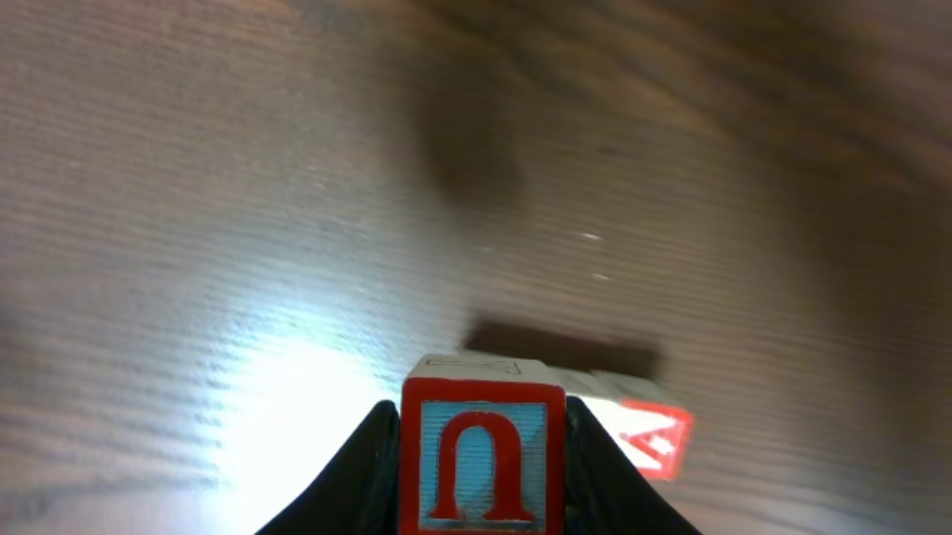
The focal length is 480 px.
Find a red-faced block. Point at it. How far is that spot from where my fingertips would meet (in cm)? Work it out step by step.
Where the fingertips would meet: at (470, 442), depth ≈ 9.5 cm
Red-faced block: at (484, 400), depth ≈ 8.2 cm
Ahead = object depth - fingertip depth = 8.2 - 9.5 = -1.3 cm
Right of the fingertips ≈ 0.2 cm
Down from the fingertips ≈ -1.2 cm
Distance = √(ahead² + right² + down²) = √((-1.3)² + 0.2² + (-1.2)²) = 1.8 cm
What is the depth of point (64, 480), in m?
0.19
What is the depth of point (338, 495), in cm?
6.0
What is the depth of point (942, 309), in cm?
23.8
